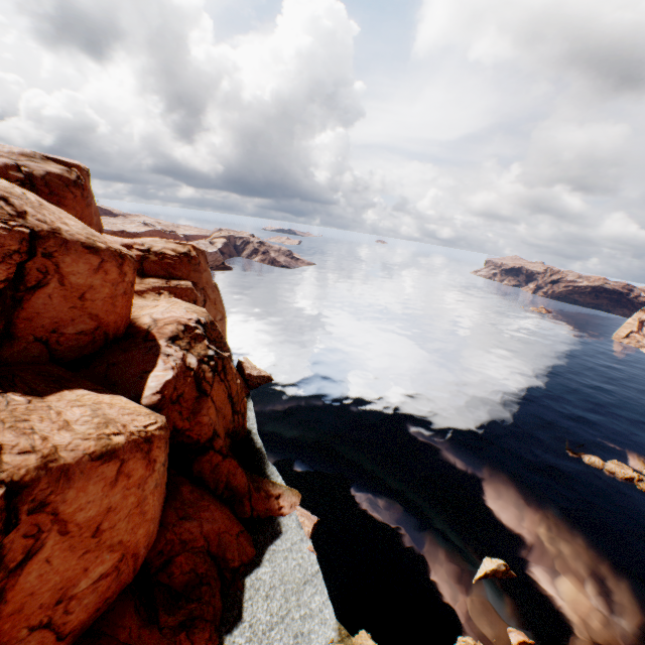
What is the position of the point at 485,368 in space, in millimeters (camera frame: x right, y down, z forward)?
(35423, 9980, 70188)

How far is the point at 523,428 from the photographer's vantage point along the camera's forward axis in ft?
164

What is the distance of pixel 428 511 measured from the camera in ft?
109

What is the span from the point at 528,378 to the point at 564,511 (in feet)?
125

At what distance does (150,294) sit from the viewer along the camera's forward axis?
4022 cm

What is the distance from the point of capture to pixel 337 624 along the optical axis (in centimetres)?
2292

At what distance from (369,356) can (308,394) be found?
2125 centimetres

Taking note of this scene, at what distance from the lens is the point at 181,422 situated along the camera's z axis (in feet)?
82.3

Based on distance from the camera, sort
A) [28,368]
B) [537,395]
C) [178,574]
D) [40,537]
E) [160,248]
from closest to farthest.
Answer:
[40,537]
[28,368]
[178,574]
[160,248]
[537,395]

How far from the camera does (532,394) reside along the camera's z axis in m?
61.4

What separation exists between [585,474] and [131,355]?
54.9 m

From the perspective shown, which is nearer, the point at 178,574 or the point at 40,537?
the point at 40,537

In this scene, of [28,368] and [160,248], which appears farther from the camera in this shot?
[160,248]

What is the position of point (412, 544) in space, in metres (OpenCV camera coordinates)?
(8.23, 20.28, 29.44)

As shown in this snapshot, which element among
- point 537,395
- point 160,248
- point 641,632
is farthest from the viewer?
point 537,395

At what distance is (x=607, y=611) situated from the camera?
2639 centimetres

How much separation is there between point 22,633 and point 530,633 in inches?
1256

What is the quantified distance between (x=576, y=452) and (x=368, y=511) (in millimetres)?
34964

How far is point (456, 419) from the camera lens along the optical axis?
49.7m

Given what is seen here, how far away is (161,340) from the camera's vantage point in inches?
1107

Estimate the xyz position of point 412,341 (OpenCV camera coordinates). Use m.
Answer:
(22.31, 4.61, 79.75)

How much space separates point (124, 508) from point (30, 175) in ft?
87.8
